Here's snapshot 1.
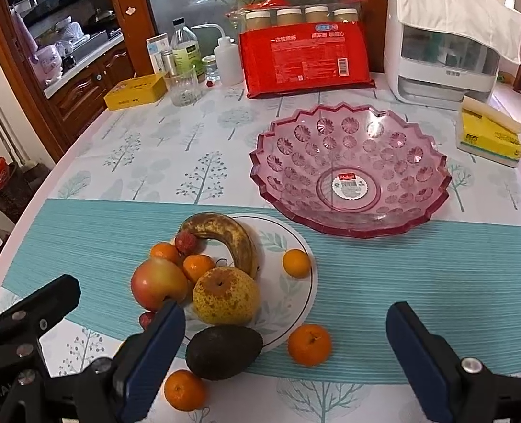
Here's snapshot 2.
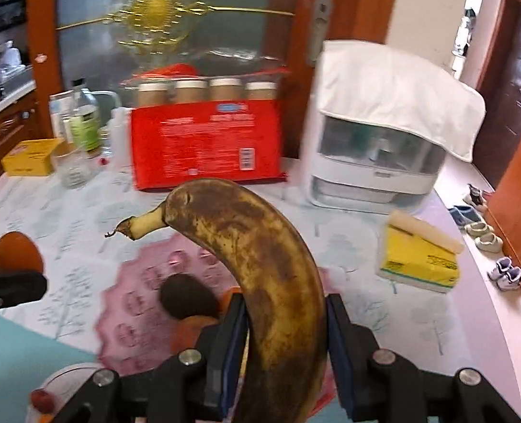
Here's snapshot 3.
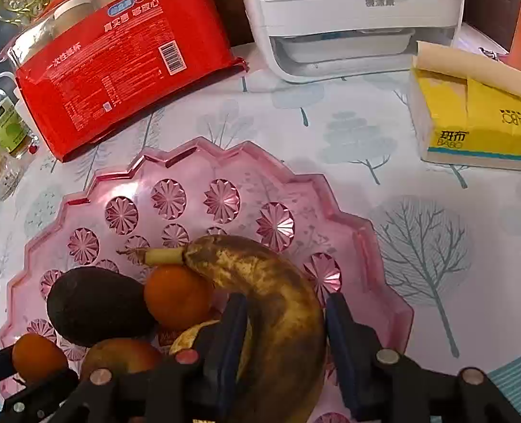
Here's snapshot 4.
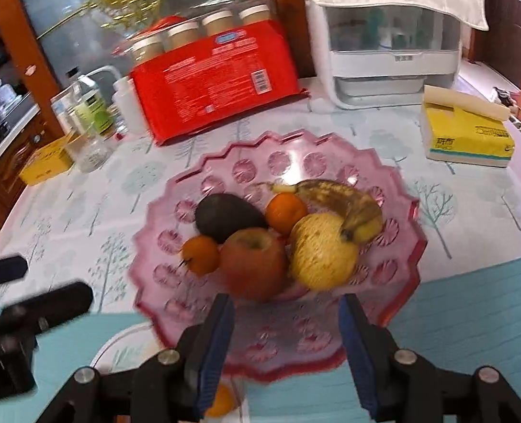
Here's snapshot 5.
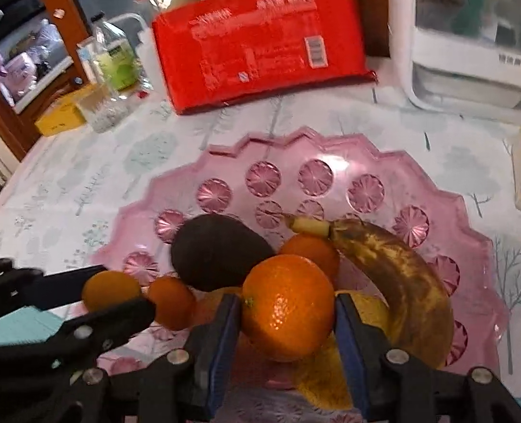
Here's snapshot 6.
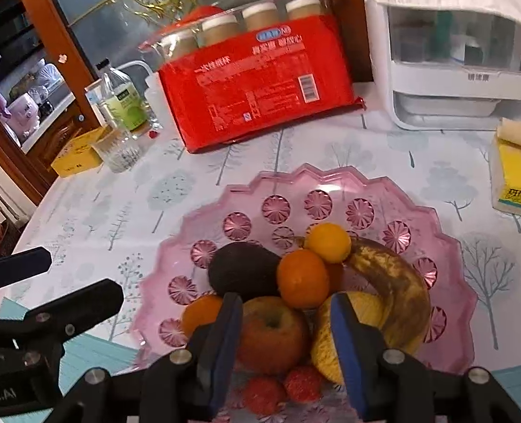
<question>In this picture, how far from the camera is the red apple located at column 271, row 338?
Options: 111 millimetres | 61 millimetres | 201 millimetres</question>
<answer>201 millimetres</answer>
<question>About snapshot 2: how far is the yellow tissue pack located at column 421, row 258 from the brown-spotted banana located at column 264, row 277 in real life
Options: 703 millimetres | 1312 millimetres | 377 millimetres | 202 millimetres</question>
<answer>377 millimetres</answer>
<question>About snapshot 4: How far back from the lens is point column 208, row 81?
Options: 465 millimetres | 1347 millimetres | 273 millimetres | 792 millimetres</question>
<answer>465 millimetres</answer>
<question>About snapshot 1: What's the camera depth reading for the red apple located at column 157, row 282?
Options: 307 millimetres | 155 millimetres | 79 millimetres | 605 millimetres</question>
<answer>307 millimetres</answer>
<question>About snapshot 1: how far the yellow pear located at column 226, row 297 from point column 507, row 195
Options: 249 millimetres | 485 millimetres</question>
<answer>485 millimetres</answer>
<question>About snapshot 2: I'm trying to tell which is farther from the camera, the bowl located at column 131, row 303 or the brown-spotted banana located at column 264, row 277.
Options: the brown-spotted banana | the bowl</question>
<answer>the bowl</answer>
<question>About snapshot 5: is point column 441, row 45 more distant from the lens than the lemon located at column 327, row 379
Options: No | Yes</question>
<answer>Yes</answer>
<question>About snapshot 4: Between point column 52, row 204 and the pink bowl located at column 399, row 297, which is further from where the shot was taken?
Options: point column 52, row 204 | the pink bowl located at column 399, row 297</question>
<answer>point column 52, row 204</answer>
